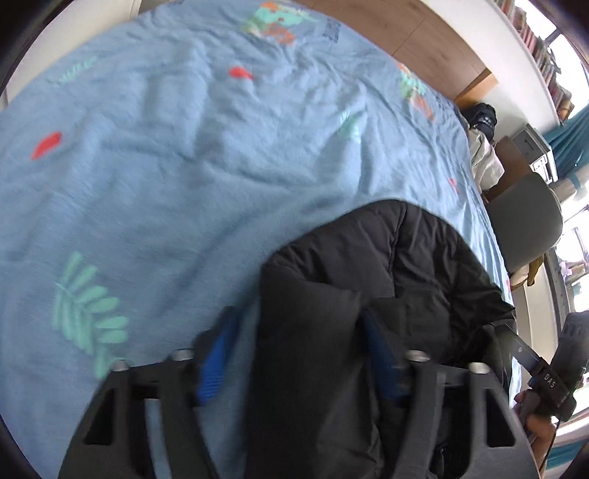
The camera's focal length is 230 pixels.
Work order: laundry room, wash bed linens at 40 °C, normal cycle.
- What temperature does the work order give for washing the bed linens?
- The work order says to wash the bed linens at 40 °C.
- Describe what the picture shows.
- A black piece of clothing lies on a blue patterned bedspread, with dark gripper parts in the foreground and a grey chair and other furniture in the background.
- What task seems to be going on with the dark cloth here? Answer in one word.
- Folding
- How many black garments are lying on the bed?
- There is one black garment on the bed.
- The blue bedspread at column 184, row 147 is how far from the camera in centimetres? A rough figure will do. Tell me briefly.
- Roughly 17 centimeters from the viewpoint.
